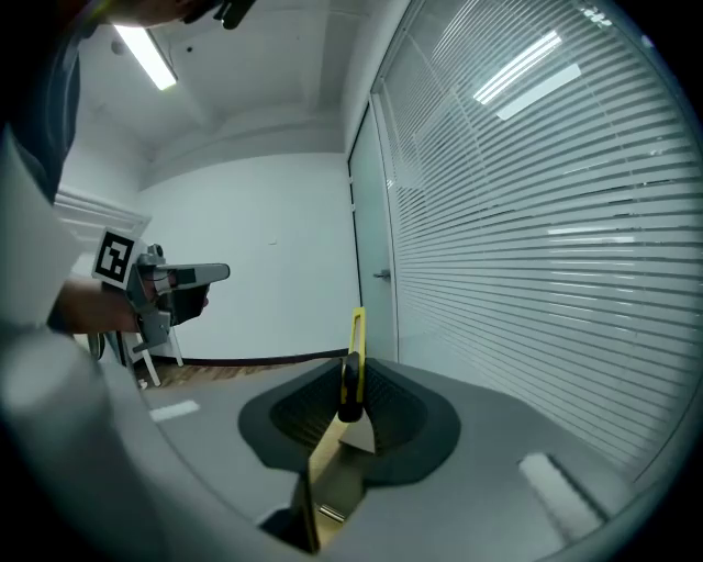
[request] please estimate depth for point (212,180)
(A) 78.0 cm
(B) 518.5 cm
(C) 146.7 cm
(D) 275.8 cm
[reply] C
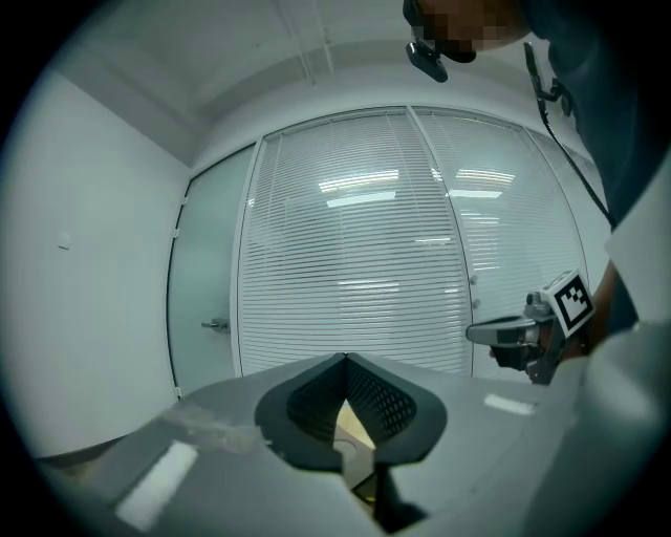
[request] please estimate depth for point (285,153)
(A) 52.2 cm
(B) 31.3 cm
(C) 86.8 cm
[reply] C
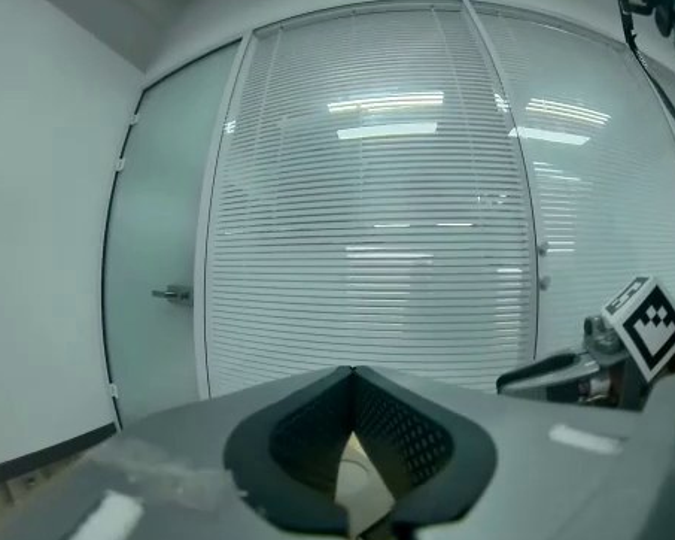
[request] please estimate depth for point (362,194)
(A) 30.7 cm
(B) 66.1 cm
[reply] B
